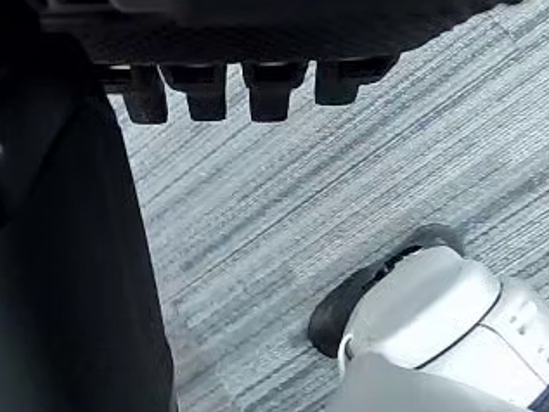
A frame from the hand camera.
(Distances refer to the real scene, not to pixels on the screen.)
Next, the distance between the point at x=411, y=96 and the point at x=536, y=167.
about 15 centimeters
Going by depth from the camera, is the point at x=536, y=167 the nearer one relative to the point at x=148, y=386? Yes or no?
no
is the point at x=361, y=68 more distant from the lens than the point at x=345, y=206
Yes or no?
no
